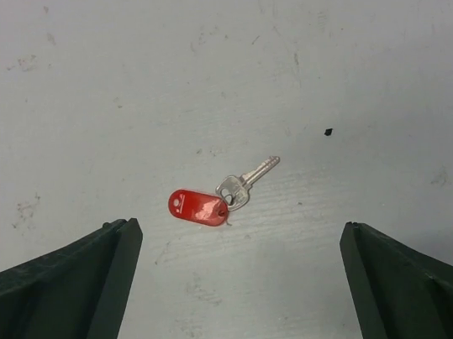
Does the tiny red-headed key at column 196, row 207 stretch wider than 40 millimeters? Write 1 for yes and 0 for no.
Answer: 0
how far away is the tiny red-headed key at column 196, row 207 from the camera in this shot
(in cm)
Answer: 27.6 centimeters from the camera.
